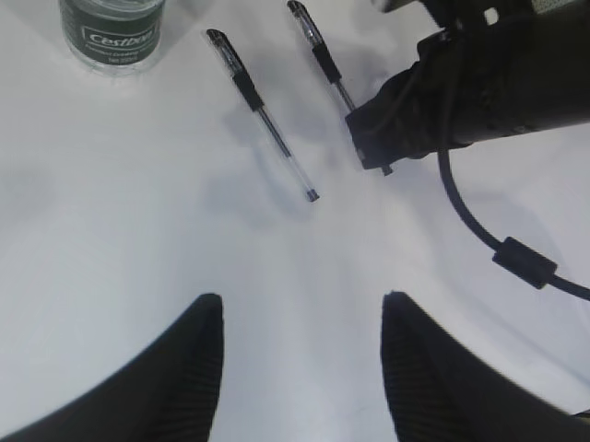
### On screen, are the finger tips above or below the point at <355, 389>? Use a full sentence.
The finger tips appear above the point at <355, 389> in the 2D image.

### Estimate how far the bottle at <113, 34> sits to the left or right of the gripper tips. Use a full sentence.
In the left-right direction, the bottle at <113, 34> is displaced from the claw by 10.5 cm left.

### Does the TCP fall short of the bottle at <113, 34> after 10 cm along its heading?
yes

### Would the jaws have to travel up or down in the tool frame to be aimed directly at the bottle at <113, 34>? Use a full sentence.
To aim directly at the bottle at <113, 34>, the end effector must shift, in its own frame, up.

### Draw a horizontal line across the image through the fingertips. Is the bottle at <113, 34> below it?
No.

